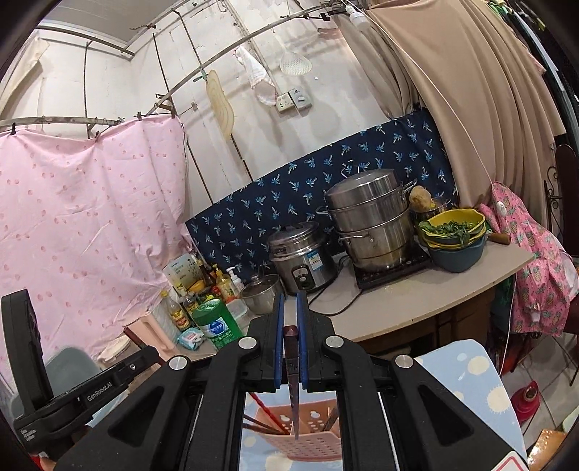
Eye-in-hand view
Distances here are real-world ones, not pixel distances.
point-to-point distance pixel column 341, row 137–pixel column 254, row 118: 0.48 metres
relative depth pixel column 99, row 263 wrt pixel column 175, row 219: -0.48 metres
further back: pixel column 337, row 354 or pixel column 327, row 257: Pixel column 327, row 257
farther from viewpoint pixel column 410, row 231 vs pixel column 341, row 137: Pixel column 341, row 137
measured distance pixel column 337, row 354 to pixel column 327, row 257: 0.85 metres
